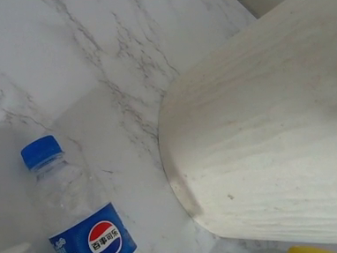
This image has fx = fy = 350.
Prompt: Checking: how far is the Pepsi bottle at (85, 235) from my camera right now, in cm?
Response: Around 23.6 centimeters.

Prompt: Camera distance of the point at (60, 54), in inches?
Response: Around 12.9 inches.

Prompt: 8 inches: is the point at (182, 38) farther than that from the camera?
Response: Yes.

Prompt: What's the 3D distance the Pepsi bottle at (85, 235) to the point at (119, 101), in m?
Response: Around 0.163 meters.

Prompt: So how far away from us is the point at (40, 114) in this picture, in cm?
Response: Around 29.7 centimeters.

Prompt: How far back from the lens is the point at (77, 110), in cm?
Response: Around 32.3 centimeters.

